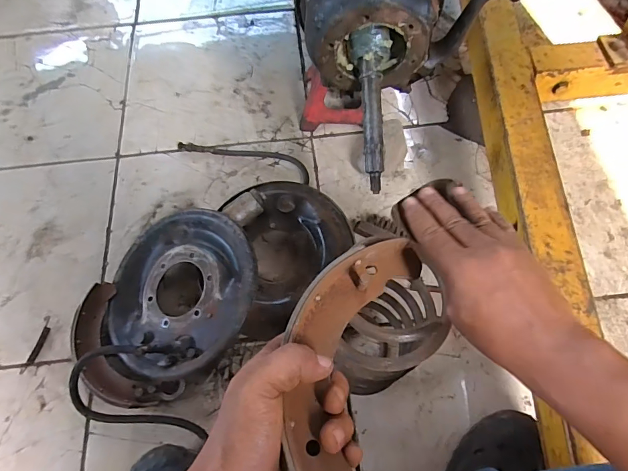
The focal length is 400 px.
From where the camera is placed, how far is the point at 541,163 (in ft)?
1.993

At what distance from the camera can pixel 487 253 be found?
28.7 centimetres

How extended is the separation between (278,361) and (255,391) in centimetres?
2.1

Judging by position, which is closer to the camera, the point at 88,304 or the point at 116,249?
the point at 88,304

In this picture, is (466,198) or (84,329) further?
(84,329)

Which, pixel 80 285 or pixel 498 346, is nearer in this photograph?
pixel 498 346

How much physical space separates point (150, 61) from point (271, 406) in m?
0.930

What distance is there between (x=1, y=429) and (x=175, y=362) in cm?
29.5

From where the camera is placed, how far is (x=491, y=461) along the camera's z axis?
1.792ft

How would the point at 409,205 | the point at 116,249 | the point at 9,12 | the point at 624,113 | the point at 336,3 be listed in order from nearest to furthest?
the point at 409,205
the point at 336,3
the point at 116,249
the point at 624,113
the point at 9,12

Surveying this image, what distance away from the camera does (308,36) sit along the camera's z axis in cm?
52.9

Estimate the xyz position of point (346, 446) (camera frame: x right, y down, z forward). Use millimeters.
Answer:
(20, 133, 255)

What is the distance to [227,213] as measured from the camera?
0.677 m

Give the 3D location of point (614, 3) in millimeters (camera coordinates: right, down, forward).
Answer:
(717, -554, 963)

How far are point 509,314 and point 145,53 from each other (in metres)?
0.983

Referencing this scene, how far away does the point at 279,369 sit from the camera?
0.796 ft

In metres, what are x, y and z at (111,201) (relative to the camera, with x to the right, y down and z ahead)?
(-0.398, -0.068, 0.794)

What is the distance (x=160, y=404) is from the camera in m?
0.631

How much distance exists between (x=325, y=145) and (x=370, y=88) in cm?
29.2

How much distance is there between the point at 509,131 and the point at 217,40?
702mm

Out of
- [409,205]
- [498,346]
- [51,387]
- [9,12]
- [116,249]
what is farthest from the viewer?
[9,12]

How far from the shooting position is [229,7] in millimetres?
1004

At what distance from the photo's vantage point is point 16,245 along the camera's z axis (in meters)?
0.757
